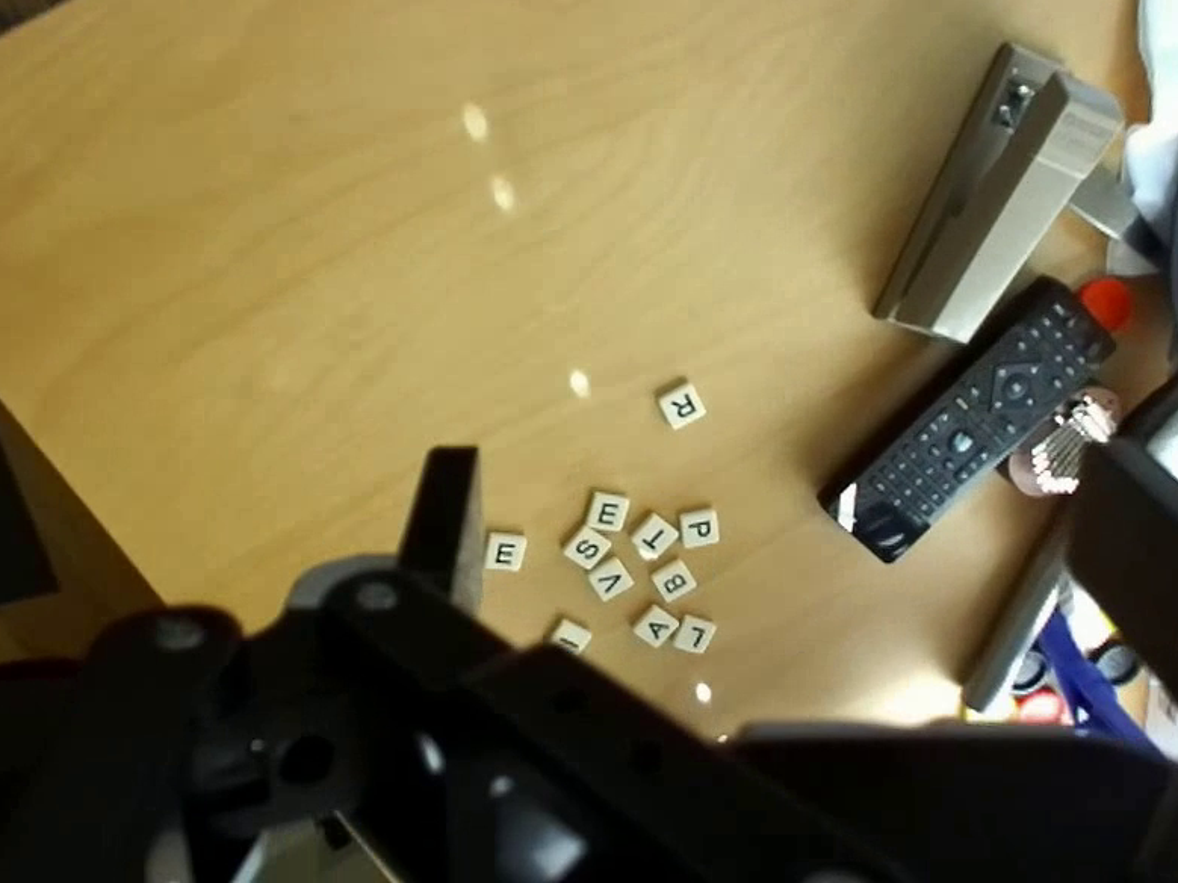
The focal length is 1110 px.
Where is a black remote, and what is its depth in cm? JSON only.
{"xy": [1041, 348], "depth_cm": 54.9}
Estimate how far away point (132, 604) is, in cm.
138.3
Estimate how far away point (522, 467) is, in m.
0.544
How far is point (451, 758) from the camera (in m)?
0.095
